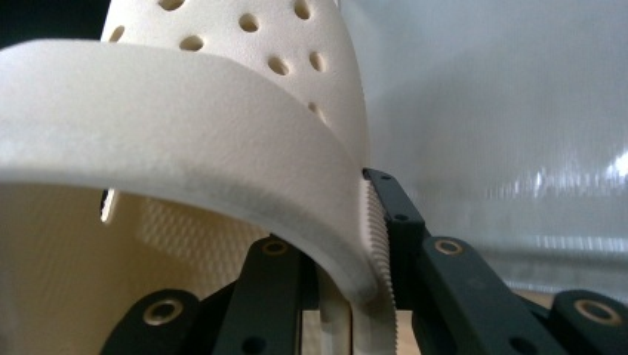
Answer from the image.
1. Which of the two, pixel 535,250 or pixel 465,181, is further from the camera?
Pixel 465,181
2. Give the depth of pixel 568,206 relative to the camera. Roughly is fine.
Roughly 264 mm
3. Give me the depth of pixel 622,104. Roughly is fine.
Roughly 255 mm
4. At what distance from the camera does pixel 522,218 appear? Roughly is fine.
Roughly 289 mm
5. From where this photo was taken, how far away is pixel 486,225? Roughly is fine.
Roughly 313 mm
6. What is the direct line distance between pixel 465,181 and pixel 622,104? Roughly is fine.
Roughly 137 mm
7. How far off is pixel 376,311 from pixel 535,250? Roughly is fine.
Roughly 271 mm
